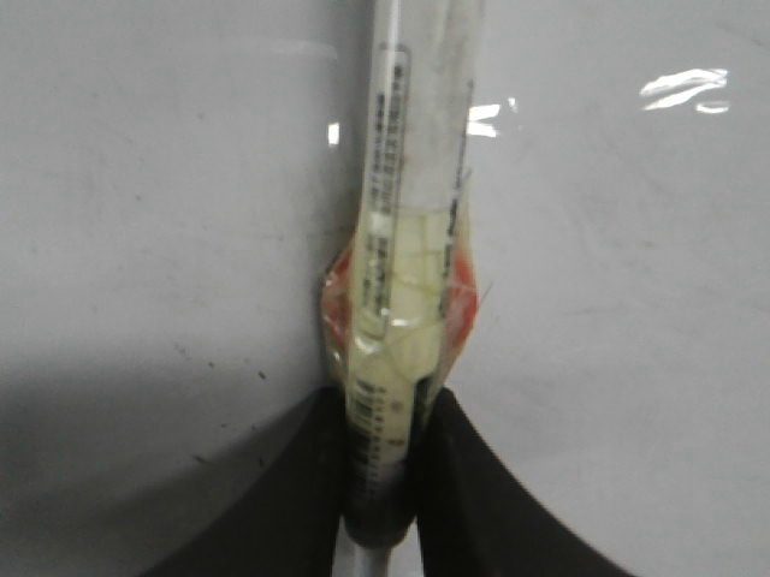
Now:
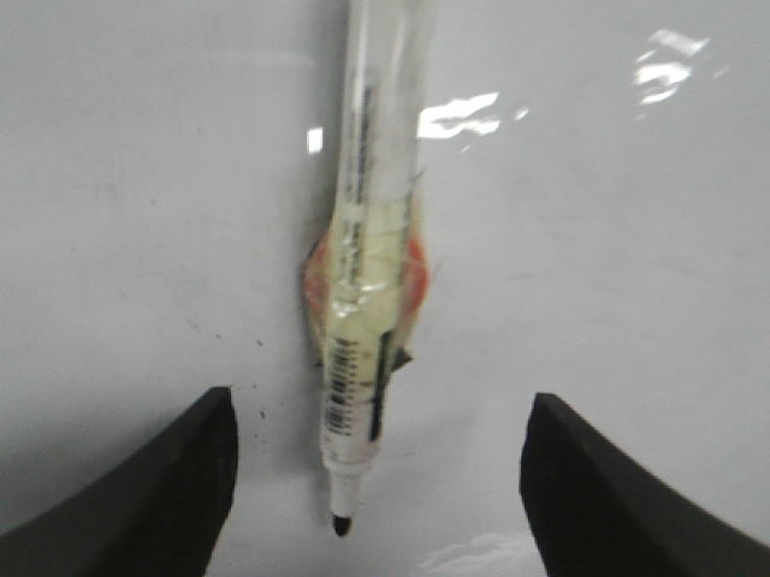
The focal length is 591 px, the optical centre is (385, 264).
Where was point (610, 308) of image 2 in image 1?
[695, 353]
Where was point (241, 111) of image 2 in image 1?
[252, 88]
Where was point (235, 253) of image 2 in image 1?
[237, 265]
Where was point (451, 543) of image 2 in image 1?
out of view
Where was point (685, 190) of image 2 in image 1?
out of view
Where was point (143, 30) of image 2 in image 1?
out of view
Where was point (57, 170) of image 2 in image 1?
[19, 152]
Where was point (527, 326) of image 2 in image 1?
[592, 371]
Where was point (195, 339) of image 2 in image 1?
[184, 368]
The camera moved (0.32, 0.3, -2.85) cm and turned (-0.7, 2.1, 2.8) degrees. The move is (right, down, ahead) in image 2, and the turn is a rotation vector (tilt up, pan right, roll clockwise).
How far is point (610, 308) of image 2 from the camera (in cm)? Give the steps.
In image 1: (695, 353)
Lens distortion: small
Without the rotation = (695, 353) rotated by (0.7, -2.1, -2.8) degrees = (671, 330)
Shift in x = 671 - 610 = 61 px
Pixels from centre = 671 - 385 = 286 px
Depth = (focal length * move right - pixels from centre * move ahead) / shift = (591 * 0.32 - 286 * (-2.85)) / 61 = (189.12 - (-815.1)) / 61 = 1004.22 / 61 = 16.5 cm
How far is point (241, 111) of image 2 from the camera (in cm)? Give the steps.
In image 1: (252, 88)
Lens distortion: small
Without the rotation = (252, 88) rotated by (0.7, -2.1, -2.8) degrees = (220, 86)
Shift in y = 86 - 111 = -25 px
Pixels from centre = 86 - 264 = -178 px
Depth = (focal length * move down - pixels from centre * move ahead) / shift = (591 * 0.3 - (-178) * (-2.85)) / (-25) = (177.3 - 507.3) / (-25) = -330 / (-25) = 13.2 cm
